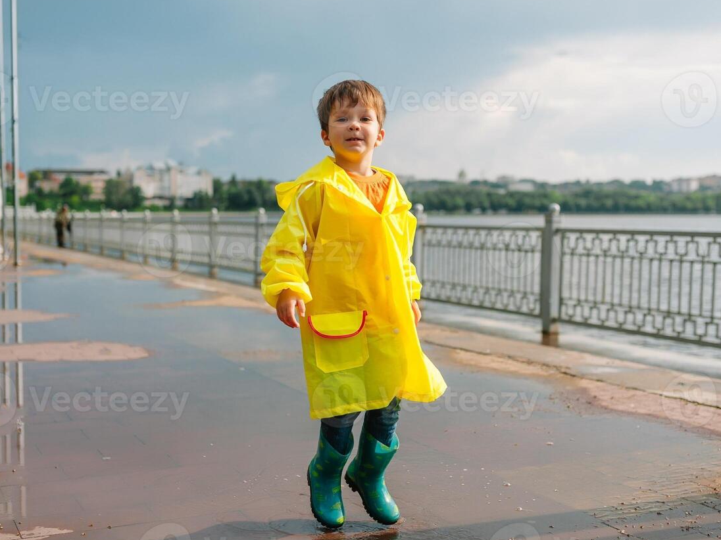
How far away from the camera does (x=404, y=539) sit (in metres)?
3.11

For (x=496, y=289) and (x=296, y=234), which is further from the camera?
(x=496, y=289)

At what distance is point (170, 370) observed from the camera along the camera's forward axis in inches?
258

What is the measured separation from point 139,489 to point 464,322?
711cm

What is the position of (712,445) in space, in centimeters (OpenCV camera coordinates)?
(189, 94, 440)

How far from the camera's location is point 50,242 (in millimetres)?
34497

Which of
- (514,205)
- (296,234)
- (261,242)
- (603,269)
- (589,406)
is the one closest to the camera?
(296,234)

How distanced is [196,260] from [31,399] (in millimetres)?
12478

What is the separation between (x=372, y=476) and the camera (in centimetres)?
322

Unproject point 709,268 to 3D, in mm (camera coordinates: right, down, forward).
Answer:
(3127, -15, 7377)

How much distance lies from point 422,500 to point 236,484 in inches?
33.1

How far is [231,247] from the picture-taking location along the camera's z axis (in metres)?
16.4

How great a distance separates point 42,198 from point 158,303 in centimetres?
3881

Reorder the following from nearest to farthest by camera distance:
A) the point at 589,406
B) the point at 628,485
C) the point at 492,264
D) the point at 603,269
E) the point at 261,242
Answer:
the point at 628,485 < the point at 589,406 < the point at 603,269 < the point at 492,264 < the point at 261,242

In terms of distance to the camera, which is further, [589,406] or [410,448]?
[589,406]

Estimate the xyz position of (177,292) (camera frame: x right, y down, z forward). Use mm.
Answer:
(-2860, 346, 13163)

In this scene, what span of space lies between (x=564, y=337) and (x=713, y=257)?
217 cm

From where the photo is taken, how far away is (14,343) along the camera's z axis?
7788 mm

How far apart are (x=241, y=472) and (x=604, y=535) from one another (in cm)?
168

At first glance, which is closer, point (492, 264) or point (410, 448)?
point (410, 448)

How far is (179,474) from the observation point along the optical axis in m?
3.90

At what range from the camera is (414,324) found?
10.4ft

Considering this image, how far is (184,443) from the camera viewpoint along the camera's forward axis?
444 centimetres
